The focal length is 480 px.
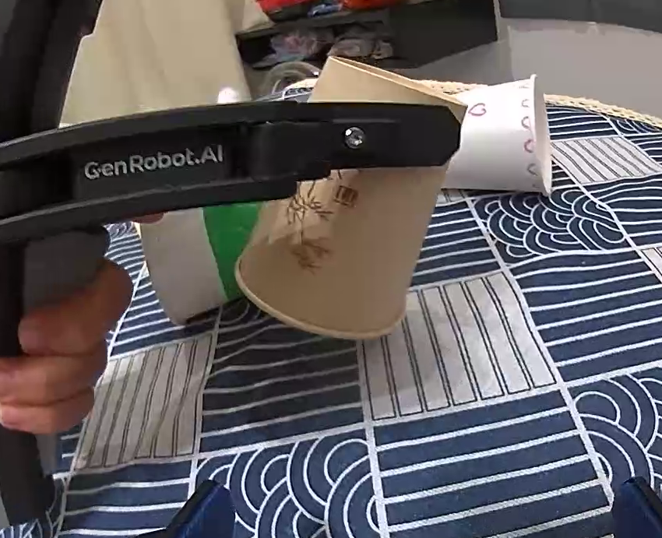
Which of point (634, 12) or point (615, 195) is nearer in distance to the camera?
point (615, 195)

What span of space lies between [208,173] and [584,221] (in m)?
0.209

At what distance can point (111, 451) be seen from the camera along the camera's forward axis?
19.3cm

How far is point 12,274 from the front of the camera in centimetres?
11.8

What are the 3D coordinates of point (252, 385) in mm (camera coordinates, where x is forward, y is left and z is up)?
(201, 35, -49)

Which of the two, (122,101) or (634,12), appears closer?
(634,12)

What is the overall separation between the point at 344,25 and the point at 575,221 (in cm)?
97.2

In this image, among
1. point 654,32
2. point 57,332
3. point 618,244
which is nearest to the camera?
point 57,332

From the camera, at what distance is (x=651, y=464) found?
0.121 metres

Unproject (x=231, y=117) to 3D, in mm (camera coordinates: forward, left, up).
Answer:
(88, 20, 29)

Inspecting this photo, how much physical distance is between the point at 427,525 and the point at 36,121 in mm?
168

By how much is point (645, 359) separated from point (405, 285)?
0.326 ft

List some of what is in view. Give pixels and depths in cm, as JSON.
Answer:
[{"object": "cloth", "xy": [497, 457], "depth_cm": 14.3}, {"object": "green-banded cup", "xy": [201, 254], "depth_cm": 21.6}]

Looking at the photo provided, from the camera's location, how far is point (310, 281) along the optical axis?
15.7 cm

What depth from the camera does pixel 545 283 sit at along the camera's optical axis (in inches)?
7.95

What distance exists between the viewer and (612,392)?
14.9cm

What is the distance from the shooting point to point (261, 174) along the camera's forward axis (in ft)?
0.308

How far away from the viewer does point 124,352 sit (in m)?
0.249
